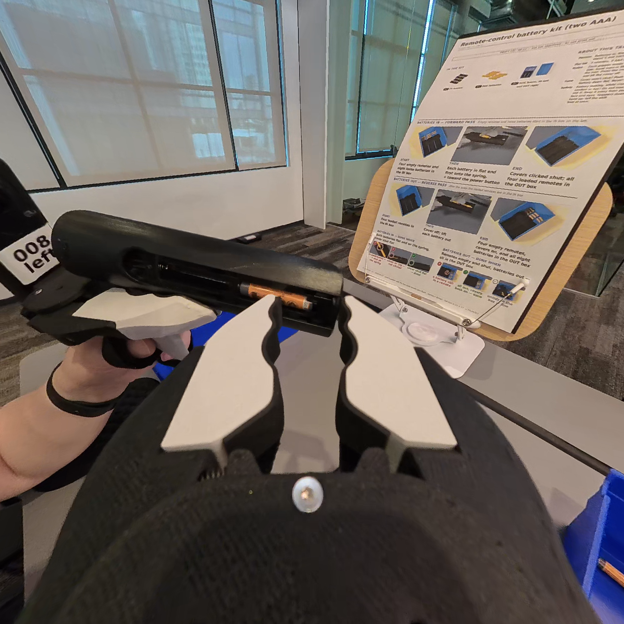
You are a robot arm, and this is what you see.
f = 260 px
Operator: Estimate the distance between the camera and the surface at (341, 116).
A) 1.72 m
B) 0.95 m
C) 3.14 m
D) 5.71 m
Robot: C) 3.14 m
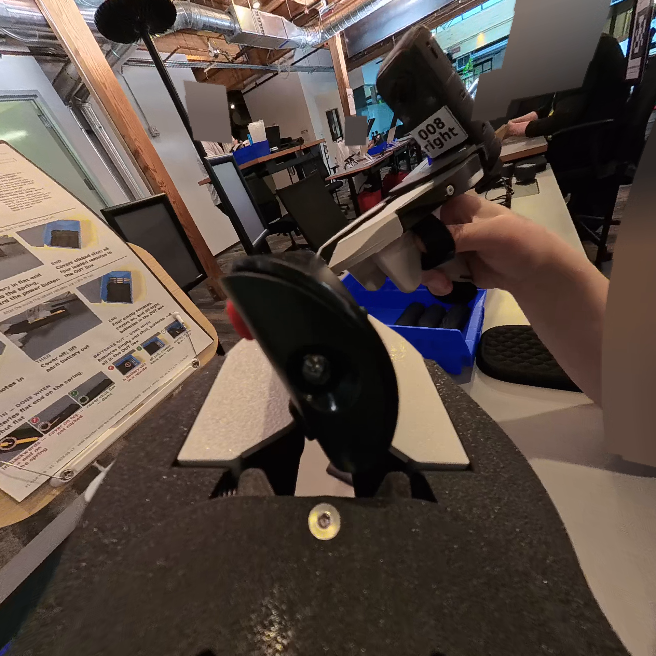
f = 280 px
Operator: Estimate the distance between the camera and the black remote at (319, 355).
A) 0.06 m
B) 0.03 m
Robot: A) 0.06 m
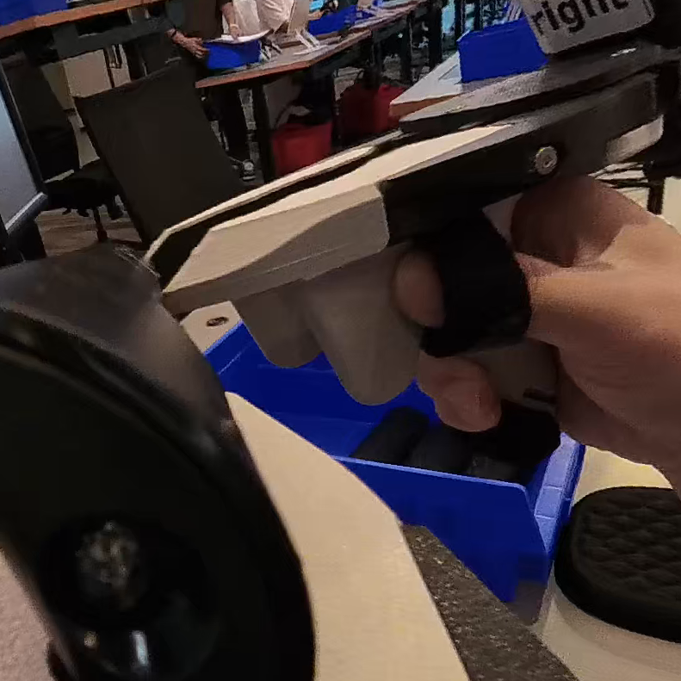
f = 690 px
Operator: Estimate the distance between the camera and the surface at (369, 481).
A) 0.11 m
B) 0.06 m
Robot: A) 0.11 m
